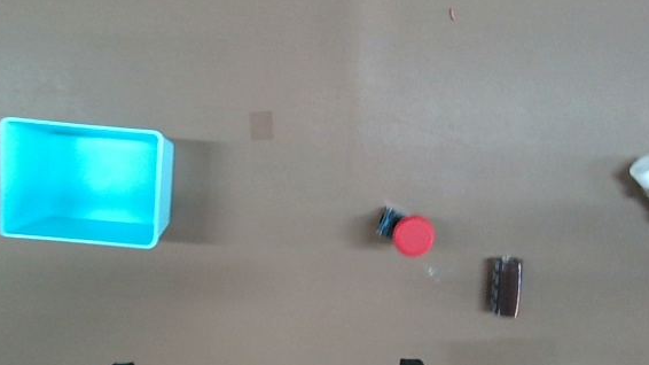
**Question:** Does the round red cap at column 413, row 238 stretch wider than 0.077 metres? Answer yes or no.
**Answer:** No

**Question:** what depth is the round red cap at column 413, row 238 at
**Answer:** 0.410 metres

